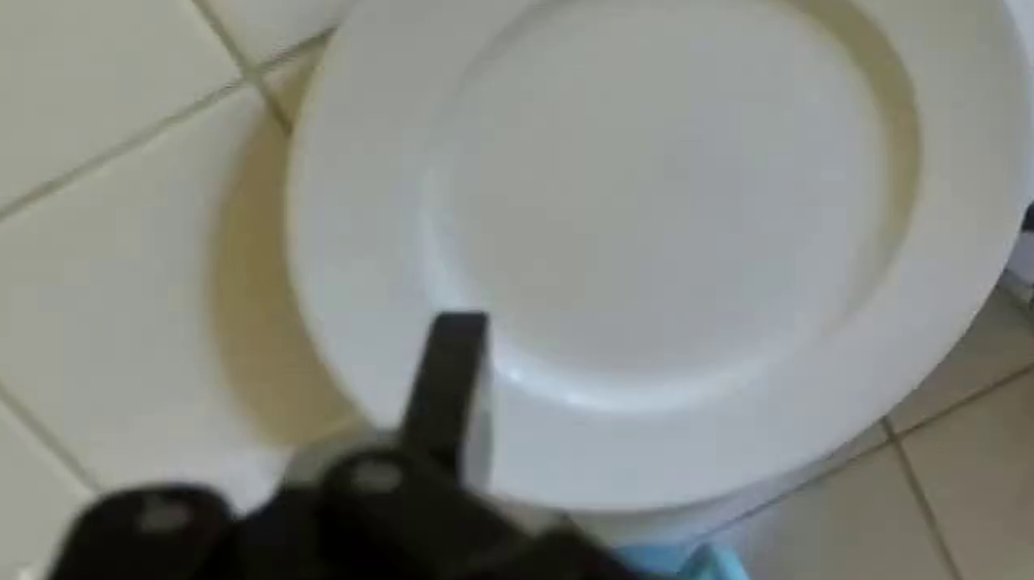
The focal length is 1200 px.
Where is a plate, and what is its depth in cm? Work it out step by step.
Position in the image: (661, 132)
Edge pixels: (310, 330), (1008, 14)
Size in the image = √((1008 - 310)² + (330 - 14)²) = 766 px
Real size ≈ 20.9 cm
Distance from the camera = focal length × real size / size in the image = 1200 × 20.9 / 766 = 32.7 cm
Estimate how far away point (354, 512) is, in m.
0.110
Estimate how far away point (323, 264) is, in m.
0.323
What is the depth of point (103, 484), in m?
0.356
